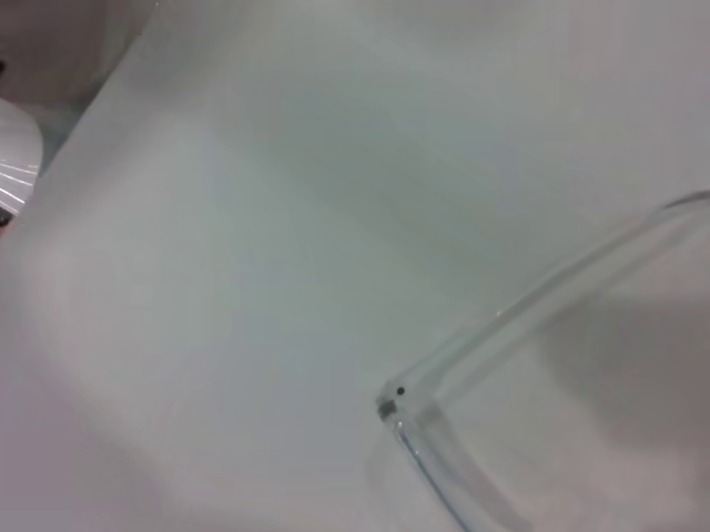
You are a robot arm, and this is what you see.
1. Quick one: depth of pixel <392, 318> in centimetres? Number only.
24.9
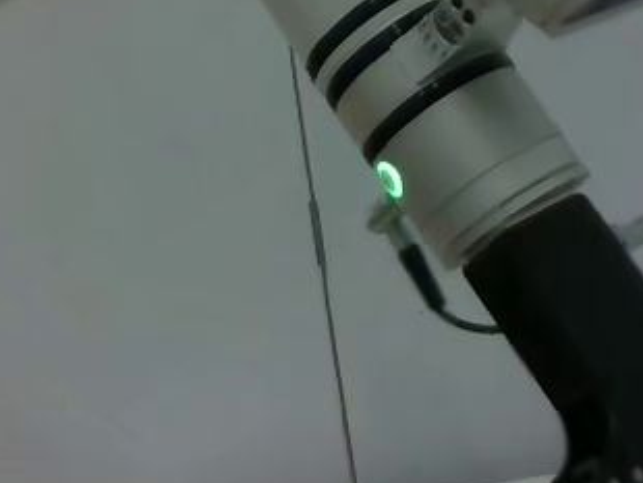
2. Quick one: depth of pixel <260, 421> in centimetres? Number only.
85.7
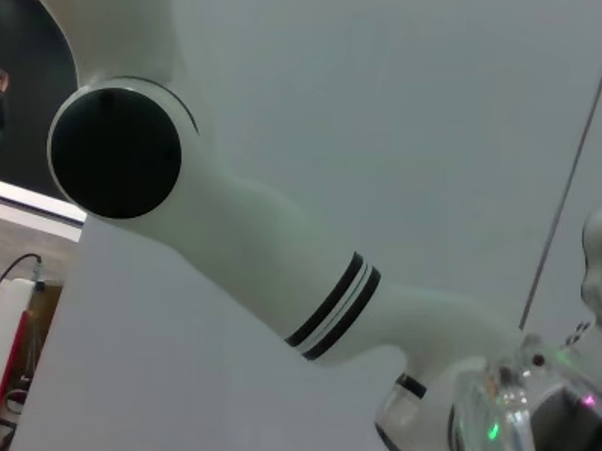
3. Quick one: depth of pixel <443, 46> in centimetres? Number only.
77.2
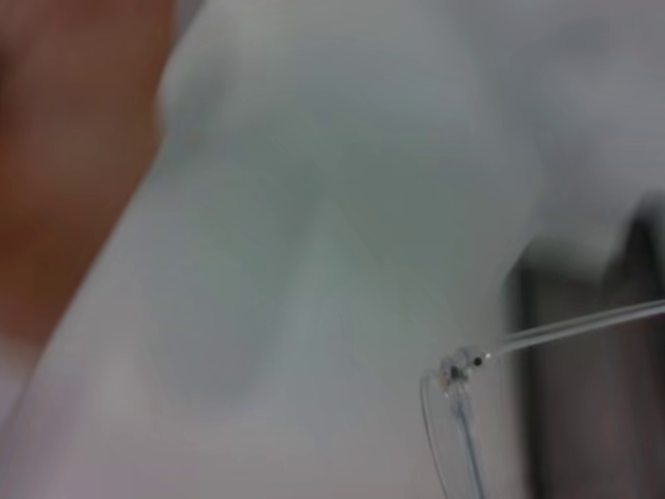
4. Quick one: depth of pixel <372, 381> in centimetres? Number only.
35.9
